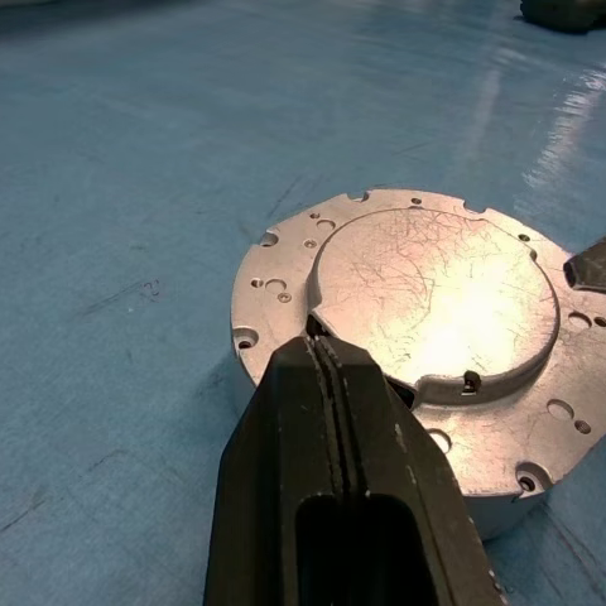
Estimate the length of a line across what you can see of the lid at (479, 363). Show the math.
True size ≈ 9.2 cm
Edge pixels: (274, 225), (595, 442)
Size in the image = √((595 - 274)² + (442 - 225)²) = 387 px
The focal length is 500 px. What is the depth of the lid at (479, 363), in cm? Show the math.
Distance = focal length · true size / size in the image = 500 · 9.2 / 387 = 11.9 cm
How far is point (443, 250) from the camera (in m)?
0.13
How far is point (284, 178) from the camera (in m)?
0.24
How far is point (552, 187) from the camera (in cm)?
25.6
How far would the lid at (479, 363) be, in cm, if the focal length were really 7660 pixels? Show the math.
Distance = focal length · true size / size in the image = 7660 · 9.2 / 387 = 182.1 cm
